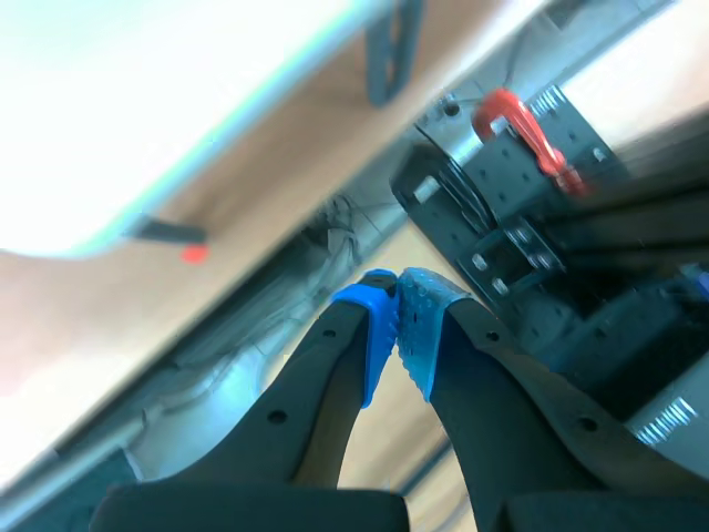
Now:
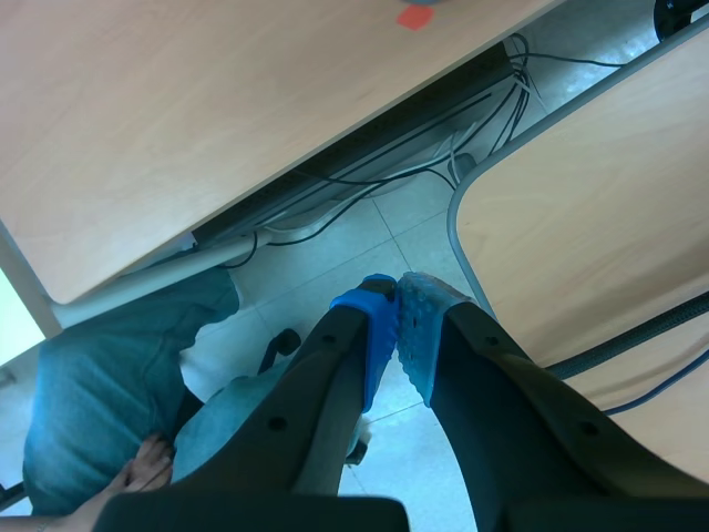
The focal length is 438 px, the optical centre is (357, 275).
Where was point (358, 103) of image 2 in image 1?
[165, 324]
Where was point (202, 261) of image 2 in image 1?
[82, 460]
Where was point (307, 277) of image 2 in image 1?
[209, 436]
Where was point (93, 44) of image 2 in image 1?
out of view
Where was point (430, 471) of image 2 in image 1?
out of view
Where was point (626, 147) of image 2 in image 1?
hidden
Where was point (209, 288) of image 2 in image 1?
[103, 480]
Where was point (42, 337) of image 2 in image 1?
out of view
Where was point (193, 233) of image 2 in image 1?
[54, 450]
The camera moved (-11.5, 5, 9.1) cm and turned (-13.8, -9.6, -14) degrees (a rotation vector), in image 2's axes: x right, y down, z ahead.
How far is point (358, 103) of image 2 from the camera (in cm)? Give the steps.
In image 1: (165, 324)
Lens distortion: small
Corrected for the turn = (165, 324) rotated by (13.8, 9.6, 14) degrees = (252, 182)
Disparity in x = 252 - 358 = -106 px
Pixels from centre = 252 - 357 = -105 px
Depth = (focal length * move right - pixels from centre * move ahead) / disparity = (438 * (-11.5) - (-105) * 9.1) / (-106) = (-5037 - (-955.5)) / (-106) = -4081.5 / (-106) = 38.5 cm
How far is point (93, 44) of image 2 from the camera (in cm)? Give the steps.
In image 1: out of view, so can't triangulate
Estimated depth ≈ 41.0 cm
